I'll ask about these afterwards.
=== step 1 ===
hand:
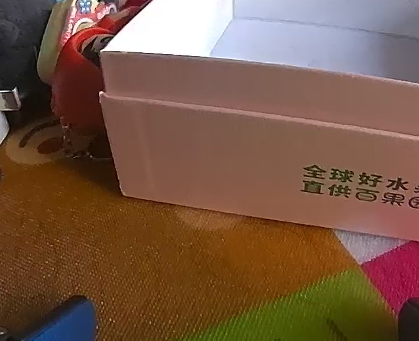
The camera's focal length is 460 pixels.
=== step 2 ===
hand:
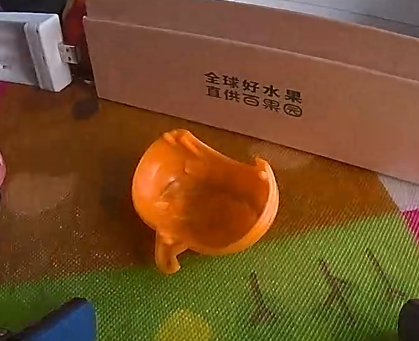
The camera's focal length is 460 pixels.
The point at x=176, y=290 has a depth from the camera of 16 centimetres.
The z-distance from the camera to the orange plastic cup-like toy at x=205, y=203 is 18 centimetres.
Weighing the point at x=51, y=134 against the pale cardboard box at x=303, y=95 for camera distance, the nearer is the pale cardboard box at x=303, y=95.
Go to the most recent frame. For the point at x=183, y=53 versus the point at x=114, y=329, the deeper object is the point at x=183, y=53.
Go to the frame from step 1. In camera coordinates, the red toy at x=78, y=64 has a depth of 20 centimetres.
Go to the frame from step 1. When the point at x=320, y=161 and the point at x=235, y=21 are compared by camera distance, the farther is the point at x=235, y=21.
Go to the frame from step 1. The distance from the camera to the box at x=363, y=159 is 15 centimetres.
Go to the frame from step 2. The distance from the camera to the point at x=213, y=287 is 16 centimetres.
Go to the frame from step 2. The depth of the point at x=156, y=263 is 17 centimetres.
